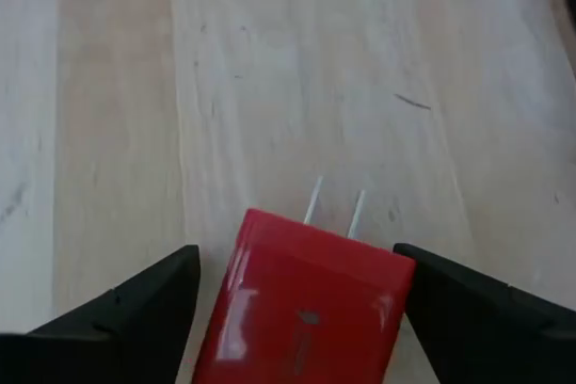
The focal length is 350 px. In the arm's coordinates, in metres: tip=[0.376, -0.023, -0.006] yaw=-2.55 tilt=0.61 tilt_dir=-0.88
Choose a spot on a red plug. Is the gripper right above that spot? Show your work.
Red plug: pixel (304, 325)
Where the gripper would land: (295, 255)
Offset right in the image ≈ 0.001 m
Offset up in the image ≈ -0.018 m
Image right, in the arm's axes = (cos(yaw), sin(yaw)) = (cos(-2.55), sin(-2.55)) = (-0.830, -0.558)
Image up, in the arm's axes = (-sin(yaw), cos(yaw)) = (0.558, -0.830)
Move = offset right · image right + offset up · image up = 0.001 · (-0.830, -0.558) + (-0.018) · (0.558, -0.830) = (-0.011, 0.014) m
Goal = tip + move = (0.376, -0.023) + (-0.011, 0.014) = (0.365, -0.009) m
Distance to move = √((-0.011)² + 0.014²) = 0.018 m
Lined up (within 0.02 m)? 0.018 < 0.02, so yes
